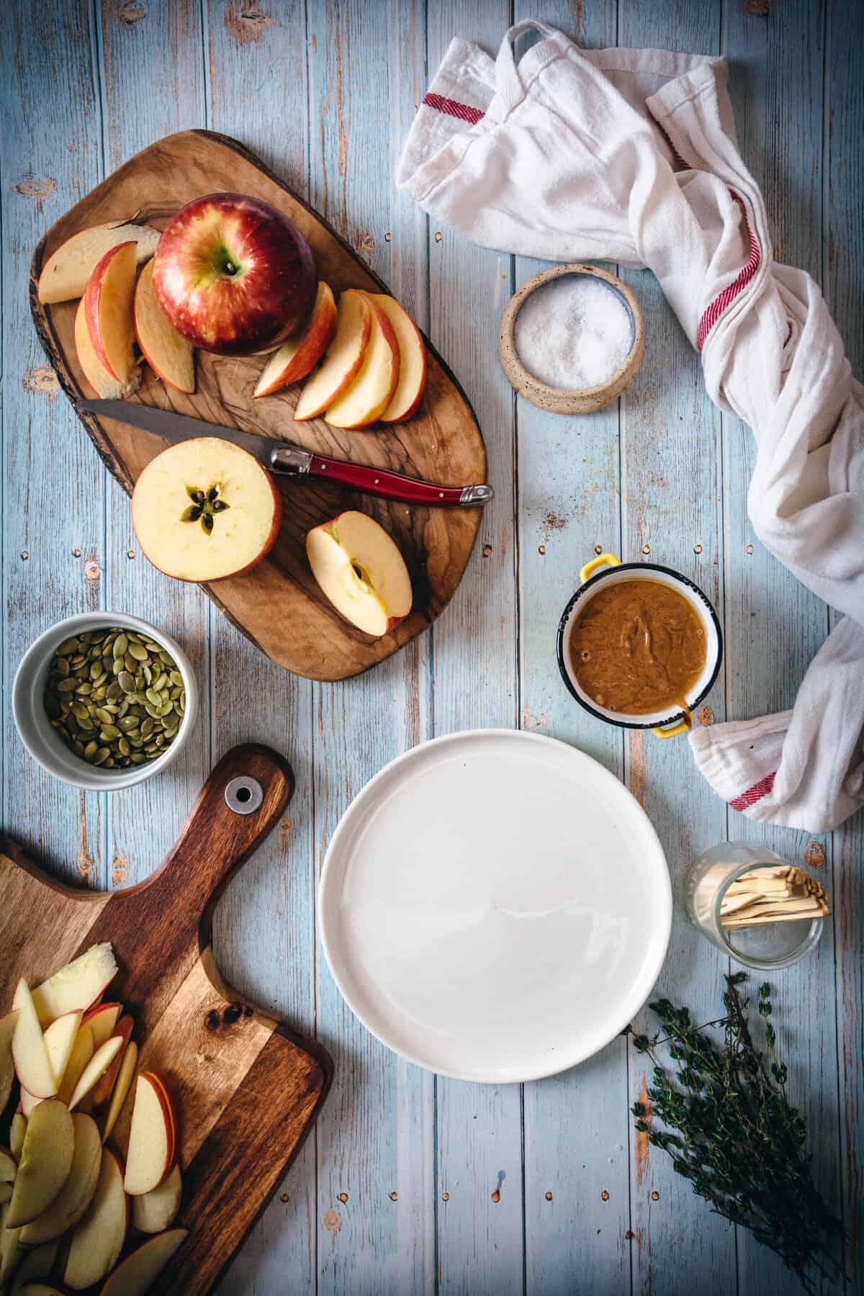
### Teleop here, how wide is the white ceramic plate so I can set the jaws (mm)?
201 mm

### Check whether the small white bowl seen at (47, 734) measures more than 60 mm from side to side. Reply YES or NO.
YES

### How wide is the thyme sprig, for grasping purposes (mm)?
72 mm

### gripper aperture needed for the enamel mug (mm)?
89 mm

### Next: overall length of the thyme sprig. Report lengths in mm.
178 mm

